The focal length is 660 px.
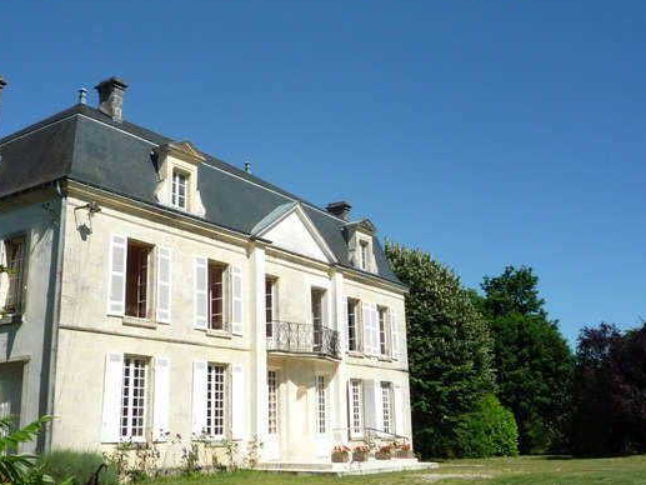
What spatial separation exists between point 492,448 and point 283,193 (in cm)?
1430

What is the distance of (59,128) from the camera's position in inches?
631

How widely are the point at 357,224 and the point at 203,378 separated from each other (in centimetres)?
1007

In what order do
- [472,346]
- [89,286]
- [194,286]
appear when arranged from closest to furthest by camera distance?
1. [89,286]
2. [194,286]
3. [472,346]

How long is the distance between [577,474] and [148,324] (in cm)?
1047

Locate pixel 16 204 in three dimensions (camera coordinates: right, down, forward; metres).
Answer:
(-7.17, -0.90, 15.38)

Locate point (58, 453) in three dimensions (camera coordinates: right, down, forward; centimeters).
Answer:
(-483, 383, 1215)

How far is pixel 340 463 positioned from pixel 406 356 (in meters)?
8.90

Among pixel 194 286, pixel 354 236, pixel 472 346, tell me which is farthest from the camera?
pixel 472 346

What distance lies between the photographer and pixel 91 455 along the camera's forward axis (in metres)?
12.2

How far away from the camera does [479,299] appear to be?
127 feet

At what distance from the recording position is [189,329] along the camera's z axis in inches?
674

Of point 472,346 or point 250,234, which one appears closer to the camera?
point 250,234

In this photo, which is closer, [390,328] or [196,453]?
[196,453]

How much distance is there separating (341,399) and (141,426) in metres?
8.17

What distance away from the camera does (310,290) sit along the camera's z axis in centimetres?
2187

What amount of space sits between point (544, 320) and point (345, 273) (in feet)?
65.6

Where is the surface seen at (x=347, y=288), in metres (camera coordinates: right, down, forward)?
(0.90, 1.63, 23.74)

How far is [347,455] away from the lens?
1881 cm

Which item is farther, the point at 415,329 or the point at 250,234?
the point at 415,329

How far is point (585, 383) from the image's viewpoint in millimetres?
26304

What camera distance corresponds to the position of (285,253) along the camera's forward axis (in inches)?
817

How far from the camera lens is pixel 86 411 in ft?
46.8
